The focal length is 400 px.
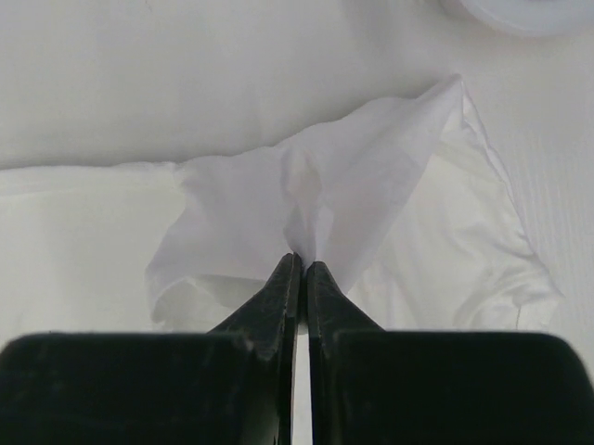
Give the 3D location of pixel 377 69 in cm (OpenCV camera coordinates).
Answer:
(5.1, -9.6, 25.1)

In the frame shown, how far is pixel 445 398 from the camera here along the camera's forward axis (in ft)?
0.100

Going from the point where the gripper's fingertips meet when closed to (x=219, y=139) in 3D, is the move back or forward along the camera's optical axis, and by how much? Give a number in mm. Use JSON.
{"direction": "forward", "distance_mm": 109}

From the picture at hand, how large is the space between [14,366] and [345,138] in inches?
8.41

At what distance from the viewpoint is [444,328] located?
10.63 inches

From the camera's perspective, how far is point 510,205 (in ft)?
0.851

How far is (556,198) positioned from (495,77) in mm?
90

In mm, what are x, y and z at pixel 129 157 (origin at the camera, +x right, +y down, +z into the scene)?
(-107, -42, 261)

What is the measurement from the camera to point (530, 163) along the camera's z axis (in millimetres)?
256

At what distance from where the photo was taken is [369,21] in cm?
24.7

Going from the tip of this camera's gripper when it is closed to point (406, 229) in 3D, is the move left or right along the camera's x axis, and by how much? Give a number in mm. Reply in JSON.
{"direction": "right", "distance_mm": 70}

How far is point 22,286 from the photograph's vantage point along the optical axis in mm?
273

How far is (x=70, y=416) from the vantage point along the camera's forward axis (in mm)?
31

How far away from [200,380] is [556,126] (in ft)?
0.958

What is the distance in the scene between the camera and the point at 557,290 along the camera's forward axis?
266 millimetres

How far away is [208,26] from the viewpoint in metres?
0.250

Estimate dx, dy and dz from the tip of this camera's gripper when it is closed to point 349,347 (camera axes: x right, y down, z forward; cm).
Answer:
(0.1, -0.7, -11.5)

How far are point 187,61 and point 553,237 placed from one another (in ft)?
0.872

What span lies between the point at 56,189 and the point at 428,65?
25.2 centimetres

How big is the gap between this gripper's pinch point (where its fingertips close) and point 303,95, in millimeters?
143

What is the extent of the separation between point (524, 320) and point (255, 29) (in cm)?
26.2

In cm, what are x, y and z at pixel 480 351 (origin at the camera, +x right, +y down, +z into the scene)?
(1.5, 1.1, 3.3)
